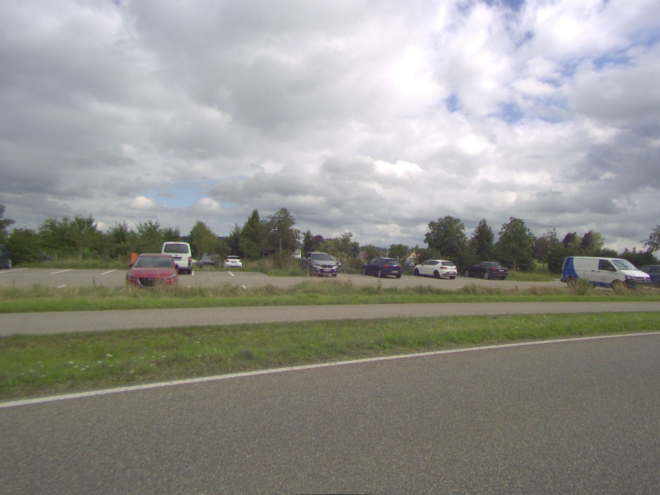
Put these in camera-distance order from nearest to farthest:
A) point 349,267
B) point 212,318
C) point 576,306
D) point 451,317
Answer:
1. point 212,318
2. point 451,317
3. point 576,306
4. point 349,267

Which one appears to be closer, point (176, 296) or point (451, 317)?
point (451, 317)

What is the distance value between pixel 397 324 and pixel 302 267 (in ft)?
63.1

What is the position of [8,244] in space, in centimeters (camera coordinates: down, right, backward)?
(-18, -2089, -2674)

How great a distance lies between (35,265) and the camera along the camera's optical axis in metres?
25.5

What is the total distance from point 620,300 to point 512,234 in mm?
21431

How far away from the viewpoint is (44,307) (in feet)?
30.6

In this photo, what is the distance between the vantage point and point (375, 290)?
653 inches

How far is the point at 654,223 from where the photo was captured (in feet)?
135

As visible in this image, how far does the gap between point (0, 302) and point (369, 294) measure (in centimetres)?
983

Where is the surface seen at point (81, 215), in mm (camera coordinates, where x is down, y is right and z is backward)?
(-3439, -28133, -46579)

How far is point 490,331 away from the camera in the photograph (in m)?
7.11

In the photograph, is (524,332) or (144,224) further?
(144,224)

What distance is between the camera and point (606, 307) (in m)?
13.0

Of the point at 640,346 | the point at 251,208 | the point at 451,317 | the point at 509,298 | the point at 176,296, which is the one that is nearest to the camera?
the point at 640,346

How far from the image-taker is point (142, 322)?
7.99m

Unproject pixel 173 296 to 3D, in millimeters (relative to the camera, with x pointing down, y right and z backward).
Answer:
(1394, -4618, -12080)

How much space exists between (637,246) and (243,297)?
46.4 meters

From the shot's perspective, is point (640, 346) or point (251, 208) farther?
point (251, 208)

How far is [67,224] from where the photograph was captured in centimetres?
4624

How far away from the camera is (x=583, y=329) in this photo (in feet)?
25.2

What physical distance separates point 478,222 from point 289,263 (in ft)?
96.0

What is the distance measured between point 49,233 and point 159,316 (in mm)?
55826
